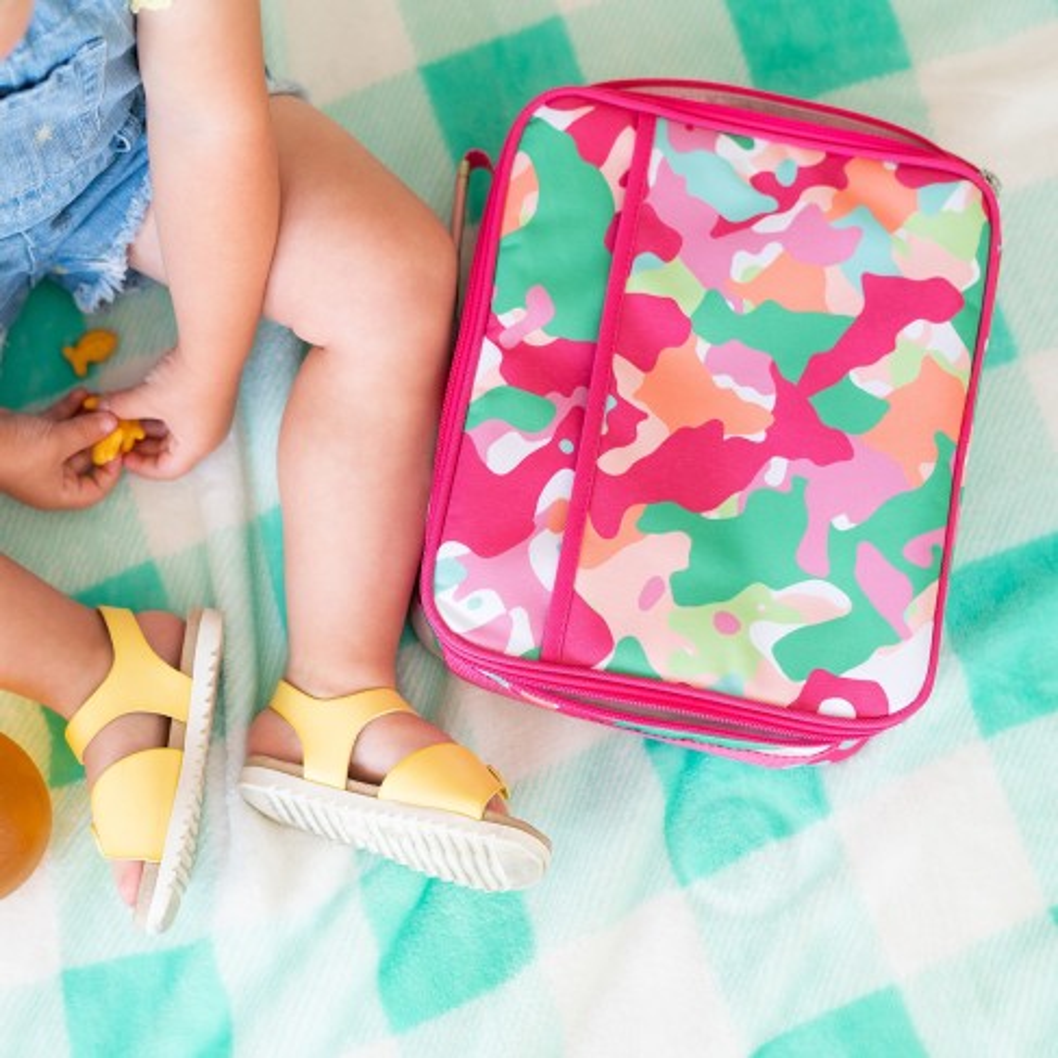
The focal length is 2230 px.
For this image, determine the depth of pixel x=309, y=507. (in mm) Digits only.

996

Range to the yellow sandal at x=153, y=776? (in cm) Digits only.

97

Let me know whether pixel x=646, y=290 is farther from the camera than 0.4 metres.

yep

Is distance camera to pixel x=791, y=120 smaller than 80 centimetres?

nope

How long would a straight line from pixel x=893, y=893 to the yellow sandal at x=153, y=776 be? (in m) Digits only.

0.34

